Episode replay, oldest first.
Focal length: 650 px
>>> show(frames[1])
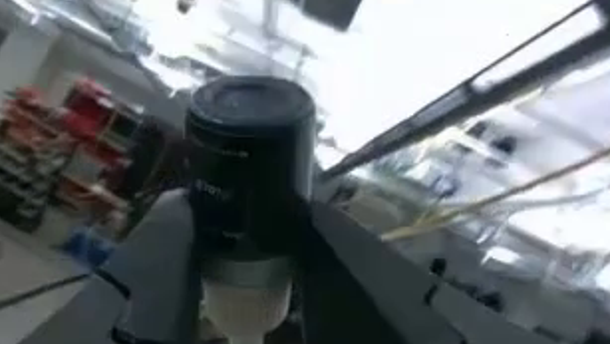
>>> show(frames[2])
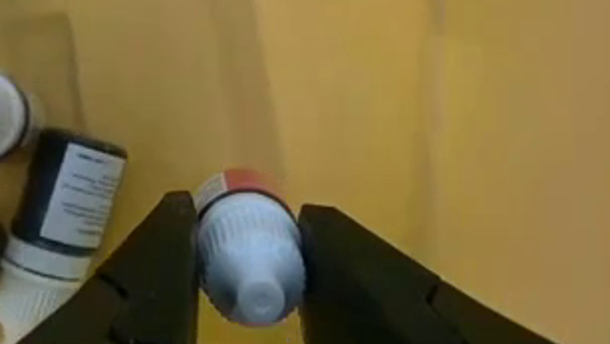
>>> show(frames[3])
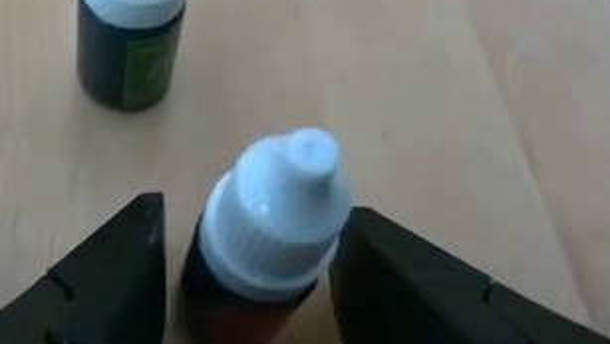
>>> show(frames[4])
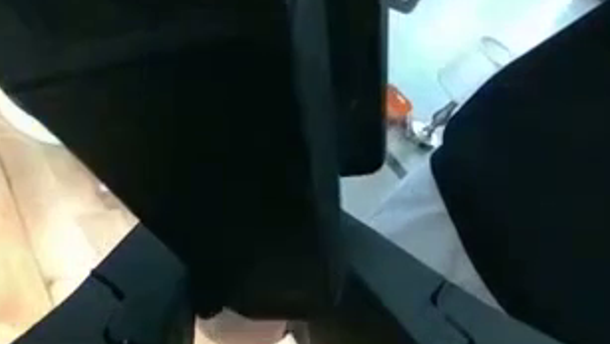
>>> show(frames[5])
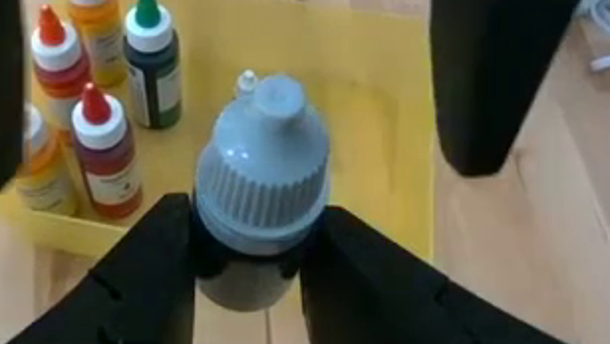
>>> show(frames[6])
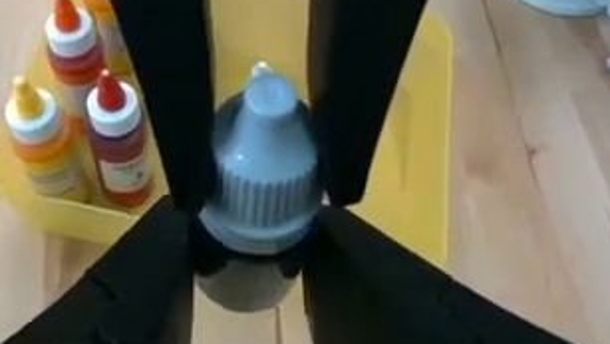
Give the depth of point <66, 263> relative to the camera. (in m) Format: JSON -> {"result_m": 0.4}
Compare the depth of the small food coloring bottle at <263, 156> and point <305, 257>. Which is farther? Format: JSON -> {"result": "point <305, 257>"}
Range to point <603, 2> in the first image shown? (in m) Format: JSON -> {"result_m": 2.0}
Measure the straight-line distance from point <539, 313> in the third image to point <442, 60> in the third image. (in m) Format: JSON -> {"result_m": 0.1}
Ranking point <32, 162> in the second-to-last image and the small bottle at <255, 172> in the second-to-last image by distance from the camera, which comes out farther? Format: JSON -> {"result": "point <32, 162> in the second-to-last image"}
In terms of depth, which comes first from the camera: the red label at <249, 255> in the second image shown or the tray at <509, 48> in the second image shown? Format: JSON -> {"result": "red label"}
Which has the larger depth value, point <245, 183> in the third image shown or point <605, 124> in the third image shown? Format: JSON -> {"result": "point <605, 124> in the third image shown"}
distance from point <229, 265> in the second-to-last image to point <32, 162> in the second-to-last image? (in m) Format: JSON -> {"result_m": 0.3}
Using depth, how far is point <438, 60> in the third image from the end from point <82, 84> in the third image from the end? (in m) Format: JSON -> {"result_m": 3.1}
